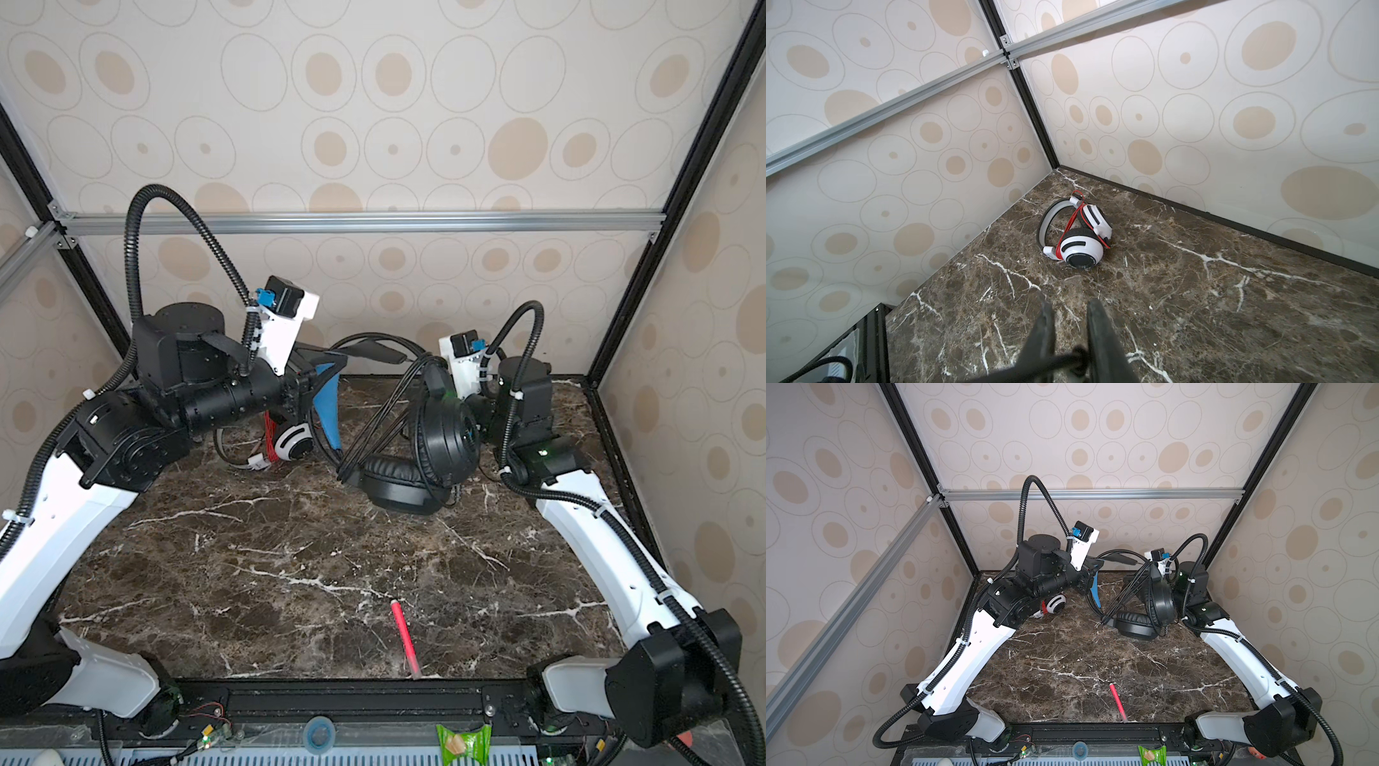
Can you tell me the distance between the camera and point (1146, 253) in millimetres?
489

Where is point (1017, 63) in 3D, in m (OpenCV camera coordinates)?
(-0.184, -0.393, 0.717)

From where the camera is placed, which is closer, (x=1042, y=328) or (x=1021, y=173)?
(x=1042, y=328)

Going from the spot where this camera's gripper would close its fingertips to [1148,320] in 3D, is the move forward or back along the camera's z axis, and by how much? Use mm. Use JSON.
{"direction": "forward", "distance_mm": 298}

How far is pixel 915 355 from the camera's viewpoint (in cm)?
49.4

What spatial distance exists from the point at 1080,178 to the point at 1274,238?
1.744 ft

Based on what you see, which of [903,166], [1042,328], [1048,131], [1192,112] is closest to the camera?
[1042,328]

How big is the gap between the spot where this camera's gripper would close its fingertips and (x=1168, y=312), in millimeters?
380

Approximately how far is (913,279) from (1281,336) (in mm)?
915

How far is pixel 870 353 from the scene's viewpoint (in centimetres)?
53.3

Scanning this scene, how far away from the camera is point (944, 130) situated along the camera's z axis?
25.76 inches

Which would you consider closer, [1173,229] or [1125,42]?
[1125,42]

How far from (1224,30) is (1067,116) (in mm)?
470

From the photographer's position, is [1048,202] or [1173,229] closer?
[1173,229]

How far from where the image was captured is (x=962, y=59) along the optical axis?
0.64m

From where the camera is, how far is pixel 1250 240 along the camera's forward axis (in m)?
0.43

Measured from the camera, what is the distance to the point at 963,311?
21.11 inches

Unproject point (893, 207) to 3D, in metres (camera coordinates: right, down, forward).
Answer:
(-0.513, 0.048, 0.618)

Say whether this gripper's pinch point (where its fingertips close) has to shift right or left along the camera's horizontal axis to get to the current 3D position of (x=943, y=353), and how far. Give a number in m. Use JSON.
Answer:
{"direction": "left", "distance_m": 0.286}

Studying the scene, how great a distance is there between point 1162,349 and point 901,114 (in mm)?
785

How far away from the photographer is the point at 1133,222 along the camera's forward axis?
56.4 cm

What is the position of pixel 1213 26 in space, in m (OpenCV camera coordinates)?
(0.218, -0.234, 0.331)

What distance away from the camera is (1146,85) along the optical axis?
0.47 m

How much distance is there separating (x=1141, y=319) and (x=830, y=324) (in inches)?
32.49

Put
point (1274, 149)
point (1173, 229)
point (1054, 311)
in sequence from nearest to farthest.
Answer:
point (1274, 149) < point (1054, 311) < point (1173, 229)

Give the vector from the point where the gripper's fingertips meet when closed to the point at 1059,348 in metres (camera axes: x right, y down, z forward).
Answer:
(-0.023, 0.232, 0.313)

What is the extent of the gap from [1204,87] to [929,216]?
31.39 inches
